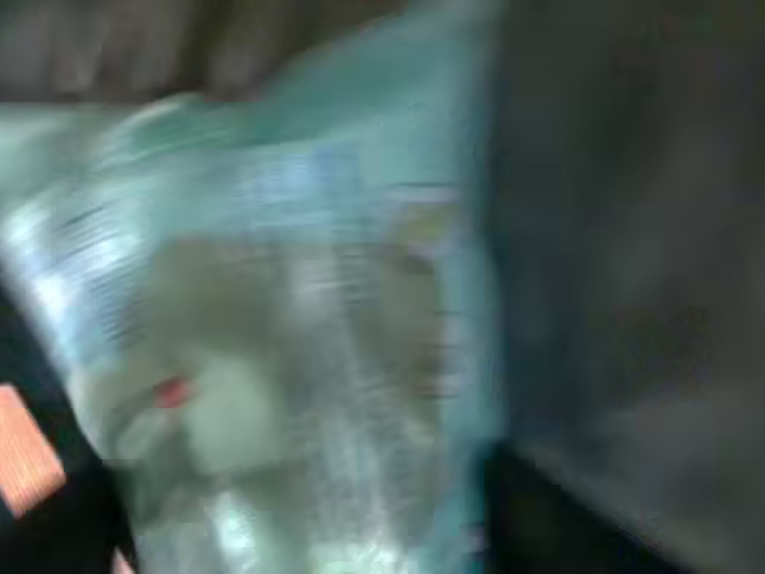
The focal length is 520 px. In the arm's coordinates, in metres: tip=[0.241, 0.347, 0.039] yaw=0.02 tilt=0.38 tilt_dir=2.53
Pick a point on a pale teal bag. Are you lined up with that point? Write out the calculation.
Pale teal bag: at (273, 319)
Going straight down, the gripper lands at: (303, 471)
Error right in the image ≈ -0.008 m
Error up in the image ≈ 0.026 m
Image right, in the arm's axes = (cos(yaw), sin(yaw)) = (cos(0.02), sin(0.02)) = (1.000, 0.020)
Image up, in the arm's axes = (-sin(yaw), cos(yaw)) = (-0.020, 1.000)
Move = error right × image right + error up × image up = -0.008 × (1.000, 0.020) + 0.026 × (-0.020, 1.000) = (-0.009, 0.026) m
Goal = tip + move = (0.241, 0.347) + (-0.009, 0.026) = (0.232, 0.373) m
Distance to move = √((-0.009)² + 0.026²) = 0.028 m
Lined up (within 0.02 m)? 0.028 ≥ 0.02, so no
